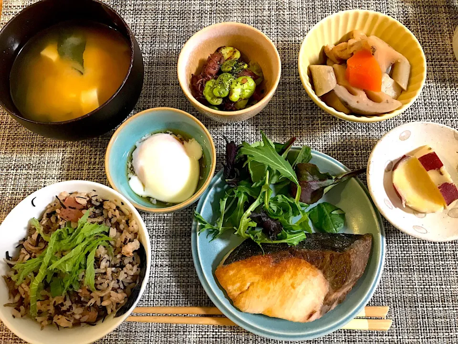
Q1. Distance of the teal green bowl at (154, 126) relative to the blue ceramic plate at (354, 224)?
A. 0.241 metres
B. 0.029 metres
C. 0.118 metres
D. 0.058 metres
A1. A

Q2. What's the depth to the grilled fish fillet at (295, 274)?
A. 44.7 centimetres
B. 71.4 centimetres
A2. A

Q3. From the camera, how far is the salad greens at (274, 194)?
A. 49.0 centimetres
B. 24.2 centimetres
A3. A

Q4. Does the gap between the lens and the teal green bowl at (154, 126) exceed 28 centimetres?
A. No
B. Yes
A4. B

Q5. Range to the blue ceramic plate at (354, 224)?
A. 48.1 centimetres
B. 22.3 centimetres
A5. A

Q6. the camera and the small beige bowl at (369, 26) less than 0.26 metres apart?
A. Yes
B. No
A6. B

